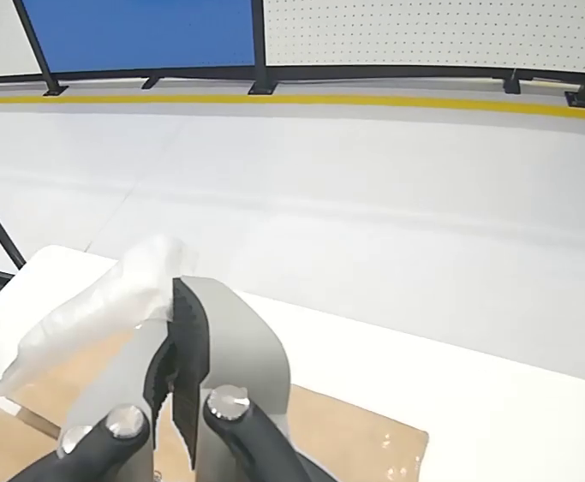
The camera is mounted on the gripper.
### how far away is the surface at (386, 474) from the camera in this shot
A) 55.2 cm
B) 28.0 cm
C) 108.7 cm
B

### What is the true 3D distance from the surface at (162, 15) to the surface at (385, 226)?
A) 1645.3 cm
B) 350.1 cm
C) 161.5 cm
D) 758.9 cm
C

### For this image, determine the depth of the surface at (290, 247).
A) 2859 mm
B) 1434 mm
B

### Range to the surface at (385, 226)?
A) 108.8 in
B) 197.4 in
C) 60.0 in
C

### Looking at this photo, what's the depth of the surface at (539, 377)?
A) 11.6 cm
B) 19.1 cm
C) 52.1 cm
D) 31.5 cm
C

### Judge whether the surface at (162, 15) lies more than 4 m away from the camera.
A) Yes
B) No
B

